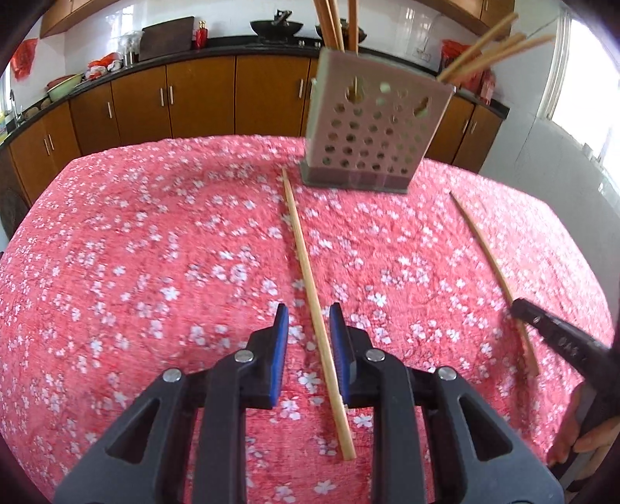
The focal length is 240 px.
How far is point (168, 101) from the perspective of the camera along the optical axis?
0.916 meters

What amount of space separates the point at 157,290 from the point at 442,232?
27.0cm

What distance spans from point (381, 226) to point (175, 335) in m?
0.194

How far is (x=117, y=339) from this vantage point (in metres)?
0.111

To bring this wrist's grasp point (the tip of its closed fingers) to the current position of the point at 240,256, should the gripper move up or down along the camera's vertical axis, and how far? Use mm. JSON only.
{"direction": "up", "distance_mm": 32}

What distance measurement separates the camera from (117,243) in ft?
0.521

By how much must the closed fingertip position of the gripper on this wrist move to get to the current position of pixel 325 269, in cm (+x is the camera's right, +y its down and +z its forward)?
(1.2, -2.3, 4.4)

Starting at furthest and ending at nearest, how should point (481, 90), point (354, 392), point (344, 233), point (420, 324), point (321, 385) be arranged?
point (481, 90) → point (344, 233) → point (420, 324) → point (321, 385) → point (354, 392)

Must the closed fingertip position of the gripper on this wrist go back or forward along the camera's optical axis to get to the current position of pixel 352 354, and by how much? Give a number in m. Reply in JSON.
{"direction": "back", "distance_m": 0.052}

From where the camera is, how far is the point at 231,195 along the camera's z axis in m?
0.217

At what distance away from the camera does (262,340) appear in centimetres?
8.8

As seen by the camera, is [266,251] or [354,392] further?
[266,251]

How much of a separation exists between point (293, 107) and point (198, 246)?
1.222 meters

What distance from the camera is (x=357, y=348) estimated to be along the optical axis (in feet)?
0.274

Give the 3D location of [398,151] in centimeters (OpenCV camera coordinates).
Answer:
(9.2, -10.5, 21.7)

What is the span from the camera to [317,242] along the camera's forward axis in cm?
19.1

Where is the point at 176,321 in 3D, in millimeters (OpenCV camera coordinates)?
(-84, 44, 130)

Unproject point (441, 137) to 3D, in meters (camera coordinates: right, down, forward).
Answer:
(0.908, -0.797, 1.313)

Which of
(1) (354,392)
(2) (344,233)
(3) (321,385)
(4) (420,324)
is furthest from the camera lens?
(2) (344,233)

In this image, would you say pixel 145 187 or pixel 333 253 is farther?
pixel 145 187

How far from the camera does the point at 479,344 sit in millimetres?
144

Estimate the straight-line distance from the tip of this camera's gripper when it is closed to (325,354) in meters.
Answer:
0.027

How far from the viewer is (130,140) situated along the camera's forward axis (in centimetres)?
100.8

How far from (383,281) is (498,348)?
12.4cm

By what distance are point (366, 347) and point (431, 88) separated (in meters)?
0.220

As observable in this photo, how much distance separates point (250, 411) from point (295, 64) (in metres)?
1.311
